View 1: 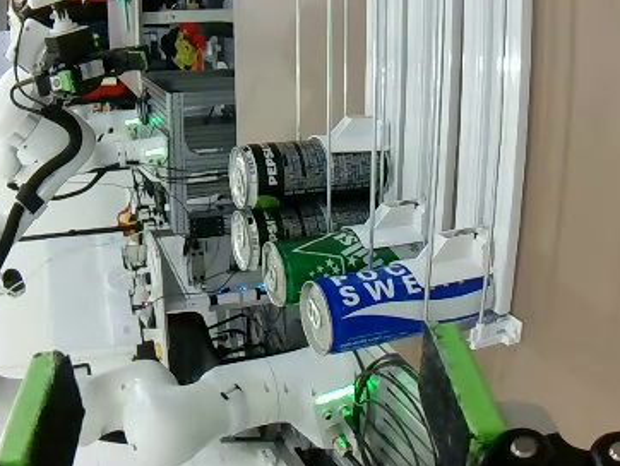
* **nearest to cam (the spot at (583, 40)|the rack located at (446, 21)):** The spot at (583, 40)
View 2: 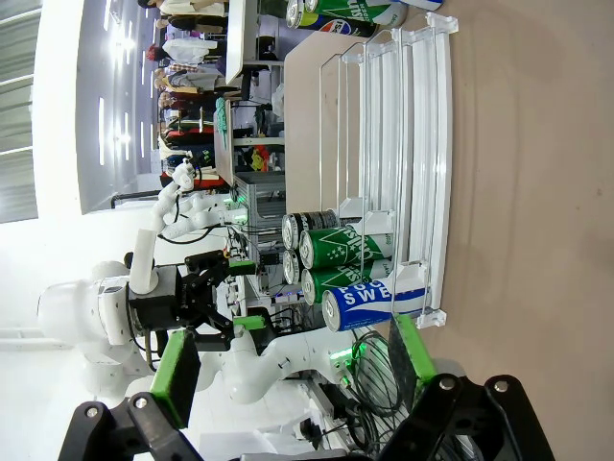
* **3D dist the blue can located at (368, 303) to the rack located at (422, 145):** 0.209 meters
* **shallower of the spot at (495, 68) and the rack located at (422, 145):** The spot at (495, 68)
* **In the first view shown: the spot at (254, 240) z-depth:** 0.523 meters
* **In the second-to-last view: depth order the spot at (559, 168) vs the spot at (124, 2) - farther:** The spot at (124, 2)
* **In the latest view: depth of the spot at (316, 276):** 0.465 meters
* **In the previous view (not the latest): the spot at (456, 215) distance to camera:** 0.488 meters
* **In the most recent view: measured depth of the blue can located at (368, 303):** 0.399 meters
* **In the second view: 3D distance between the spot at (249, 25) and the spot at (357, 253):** 1.660 meters
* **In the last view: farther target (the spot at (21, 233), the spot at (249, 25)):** The spot at (21, 233)
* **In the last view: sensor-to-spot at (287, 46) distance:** 3.727 meters
